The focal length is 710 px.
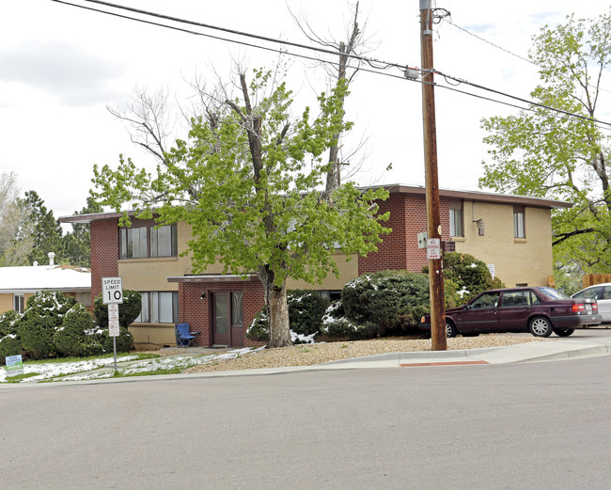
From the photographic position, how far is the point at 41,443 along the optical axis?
8.45m

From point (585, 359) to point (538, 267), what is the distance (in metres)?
16.6

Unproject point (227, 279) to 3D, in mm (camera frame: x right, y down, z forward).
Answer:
(-3043, 1365, 27875)

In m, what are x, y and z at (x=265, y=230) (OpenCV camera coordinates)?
(-1.11, -0.39, 19.77)

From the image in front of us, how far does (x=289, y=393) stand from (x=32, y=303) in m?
20.3

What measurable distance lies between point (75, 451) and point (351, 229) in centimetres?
1268

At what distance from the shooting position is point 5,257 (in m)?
65.0

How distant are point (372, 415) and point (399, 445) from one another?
1.79 m

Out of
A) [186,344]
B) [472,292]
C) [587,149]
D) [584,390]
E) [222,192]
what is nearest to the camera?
[584,390]

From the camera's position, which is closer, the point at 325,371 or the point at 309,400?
the point at 309,400

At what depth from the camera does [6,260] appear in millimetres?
64875

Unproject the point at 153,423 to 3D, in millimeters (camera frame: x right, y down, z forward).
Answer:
(-1998, 2351, 9352)

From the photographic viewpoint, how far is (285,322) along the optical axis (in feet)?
71.0

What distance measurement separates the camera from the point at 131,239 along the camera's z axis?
108 feet

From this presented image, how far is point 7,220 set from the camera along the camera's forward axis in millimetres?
64000

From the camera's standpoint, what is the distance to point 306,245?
2027cm

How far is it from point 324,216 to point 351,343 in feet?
13.6

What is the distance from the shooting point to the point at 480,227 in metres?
27.9

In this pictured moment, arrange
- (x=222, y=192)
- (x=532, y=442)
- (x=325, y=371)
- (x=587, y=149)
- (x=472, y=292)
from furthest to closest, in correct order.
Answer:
(x=587, y=149) → (x=472, y=292) → (x=222, y=192) → (x=325, y=371) → (x=532, y=442)

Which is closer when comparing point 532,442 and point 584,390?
point 532,442

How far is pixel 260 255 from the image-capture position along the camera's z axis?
18797 millimetres

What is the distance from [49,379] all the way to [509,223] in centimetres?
1893

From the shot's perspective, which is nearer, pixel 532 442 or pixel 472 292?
pixel 532 442
